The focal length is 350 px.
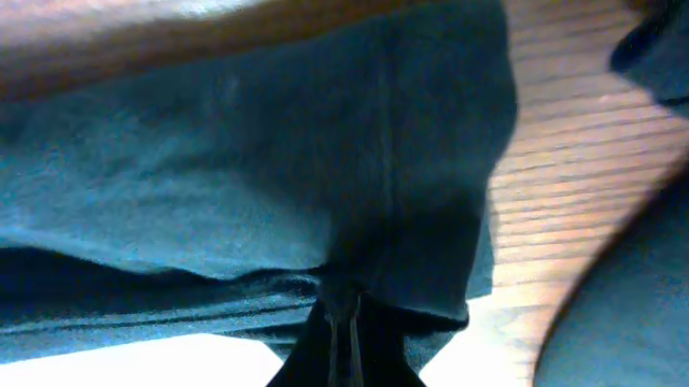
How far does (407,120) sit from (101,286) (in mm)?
126

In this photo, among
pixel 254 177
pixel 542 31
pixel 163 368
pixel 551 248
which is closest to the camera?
pixel 542 31

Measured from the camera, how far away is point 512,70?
0.080 m

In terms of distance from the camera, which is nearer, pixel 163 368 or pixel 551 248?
pixel 551 248

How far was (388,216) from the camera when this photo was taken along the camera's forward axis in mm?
107

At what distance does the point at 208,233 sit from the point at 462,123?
8.1 centimetres

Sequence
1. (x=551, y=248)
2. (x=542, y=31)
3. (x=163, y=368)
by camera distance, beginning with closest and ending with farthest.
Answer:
(x=542, y=31), (x=551, y=248), (x=163, y=368)

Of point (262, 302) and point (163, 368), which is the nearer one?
point (262, 302)

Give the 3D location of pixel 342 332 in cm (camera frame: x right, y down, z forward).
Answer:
(0.0, 2.9, 7.3)

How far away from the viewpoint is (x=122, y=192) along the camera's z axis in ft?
0.329

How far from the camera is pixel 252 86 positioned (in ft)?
0.272

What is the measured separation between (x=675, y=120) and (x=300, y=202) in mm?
100

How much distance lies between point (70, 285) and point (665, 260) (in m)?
0.203

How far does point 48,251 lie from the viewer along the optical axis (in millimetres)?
119

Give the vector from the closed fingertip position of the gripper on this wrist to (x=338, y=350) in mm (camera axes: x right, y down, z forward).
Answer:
(0, -3, -25)

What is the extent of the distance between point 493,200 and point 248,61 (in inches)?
3.15

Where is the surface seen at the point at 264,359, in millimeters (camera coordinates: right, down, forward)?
(-40, 87, 180)

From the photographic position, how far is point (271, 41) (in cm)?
7.7

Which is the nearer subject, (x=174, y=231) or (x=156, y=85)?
(x=156, y=85)

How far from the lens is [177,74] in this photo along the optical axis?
82mm

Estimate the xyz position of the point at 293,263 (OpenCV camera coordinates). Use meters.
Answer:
(-0.016, 0.024, 0.118)

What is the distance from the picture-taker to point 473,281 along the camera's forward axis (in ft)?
0.427

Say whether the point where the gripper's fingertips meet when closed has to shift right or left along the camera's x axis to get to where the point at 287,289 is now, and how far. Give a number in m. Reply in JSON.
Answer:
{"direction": "left", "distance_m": 0.019}

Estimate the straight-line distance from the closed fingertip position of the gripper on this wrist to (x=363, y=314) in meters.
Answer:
0.018

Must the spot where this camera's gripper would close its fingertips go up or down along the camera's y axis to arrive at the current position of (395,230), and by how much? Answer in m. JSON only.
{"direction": "up", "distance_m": 0.023}

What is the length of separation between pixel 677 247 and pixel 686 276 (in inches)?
0.58

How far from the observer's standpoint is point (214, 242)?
0.111 metres
